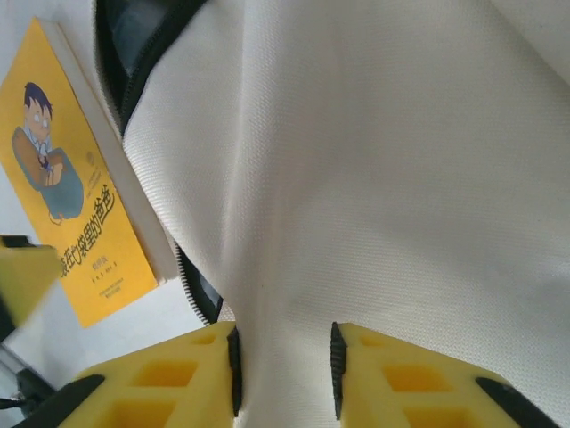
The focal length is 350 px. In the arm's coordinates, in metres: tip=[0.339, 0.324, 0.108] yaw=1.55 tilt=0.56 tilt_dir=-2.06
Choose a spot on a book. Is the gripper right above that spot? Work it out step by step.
Book: pixel (64, 160)
Where the gripper would land: (365, 261)
Gap right in the image: about -0.242 m
Gap up in the image: about 0.033 m
Image right, in the arm's axes = (cos(yaw), sin(yaw)) = (cos(1.55), sin(1.55)) = (0.021, 1.000)
Image up, in the arm's axes = (-sin(yaw), cos(yaw)) = (-1.000, 0.021)
Move = gap right * image right + gap up * image up = -0.242 * (0.021, 1.000) + 0.033 * (-1.000, 0.021) = (-0.038, -0.241) m
Target = tip + move = (0.339, 0.324) + (-0.038, -0.241) = (0.301, 0.083) m
Distance to move = sqrt((-0.038)^2 + (-0.241)^2) = 0.244 m
Lined up (within 0.02 m)? 0.244 >= 0.02, so no
